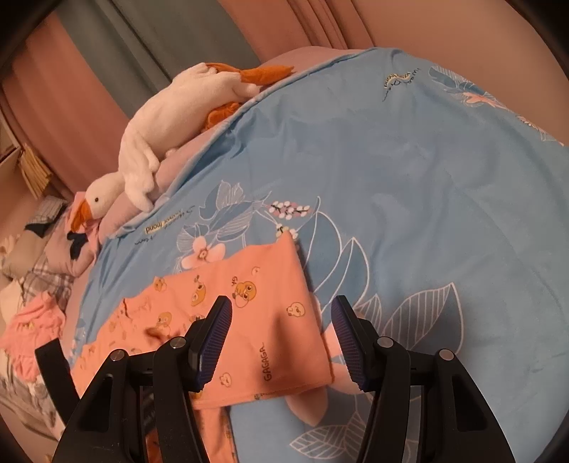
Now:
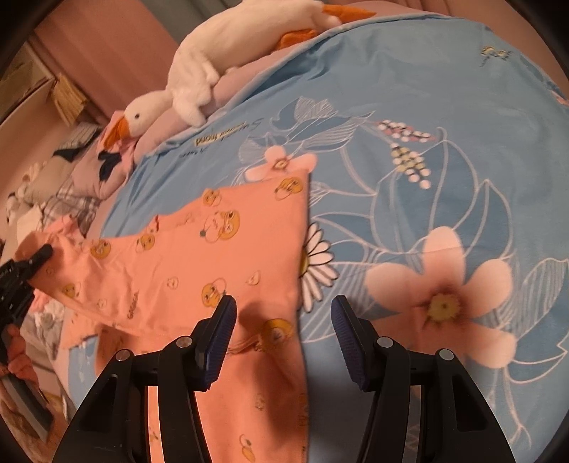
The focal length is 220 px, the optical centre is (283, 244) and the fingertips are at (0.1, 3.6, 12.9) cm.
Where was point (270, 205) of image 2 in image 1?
[196, 291]
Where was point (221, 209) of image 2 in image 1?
[167, 294]
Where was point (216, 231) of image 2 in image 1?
[164, 314]
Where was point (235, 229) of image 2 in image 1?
[176, 312]
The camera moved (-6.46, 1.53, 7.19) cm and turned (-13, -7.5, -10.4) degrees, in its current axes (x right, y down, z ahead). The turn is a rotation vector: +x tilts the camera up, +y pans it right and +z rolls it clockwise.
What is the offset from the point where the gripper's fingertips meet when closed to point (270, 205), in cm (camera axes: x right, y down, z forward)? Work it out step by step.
In image 1: (196, 291)
Lens distortion: too large to triangulate
Depth: about 18.4 cm
Right of the camera = (x - centre x) * depth / focal length = (270 - 283) * 18.4 / 220 = -1.1 cm
Down from the camera = (y - centre y) * depth / focal length = (205 - 244) * 18.4 / 220 = -3.3 cm
Offset = (right, down, depth) - fingertips = (-1.1, -3.3, 18.4) - (0.1, 3.6, 12.9) = (-1.2, -6.9, 5.5) cm
Between the fingers? no
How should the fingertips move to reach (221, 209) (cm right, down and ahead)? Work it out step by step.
In image 1: (167, 294)
Lens distortion: too large to triangulate
Depth: about 22.4 cm
Right of the camera: about -6.6 cm
Down from the camera: about -3.8 cm
Offset = (right, down, depth) - fingertips = (-6.6, -3.8, 22.4) - (0.1, 3.6, 12.9) = (-6.7, -7.4, 9.5) cm
Between the fingers? no
